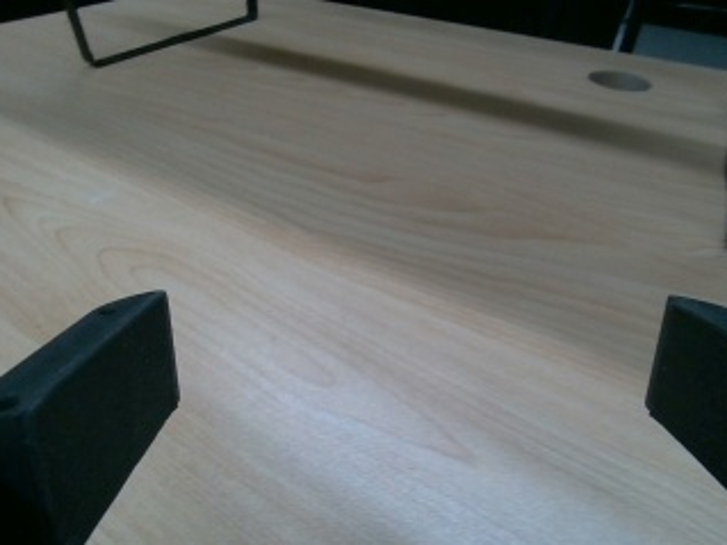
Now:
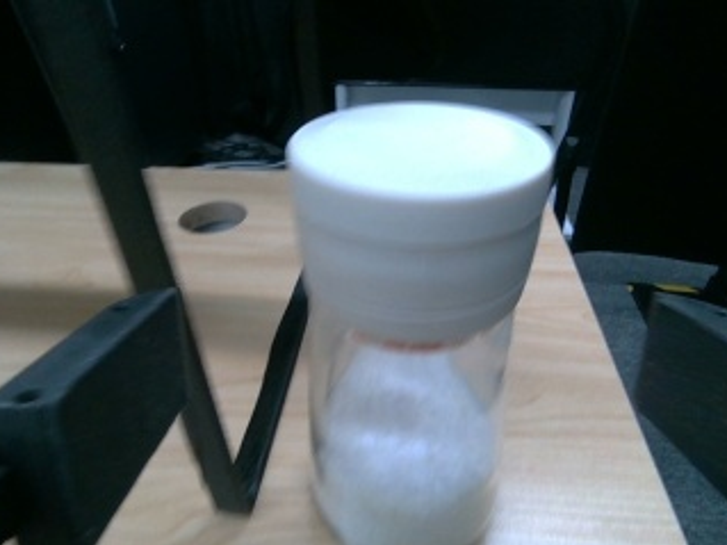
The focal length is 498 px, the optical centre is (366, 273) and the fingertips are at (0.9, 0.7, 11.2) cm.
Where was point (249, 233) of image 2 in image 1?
[662, 98]
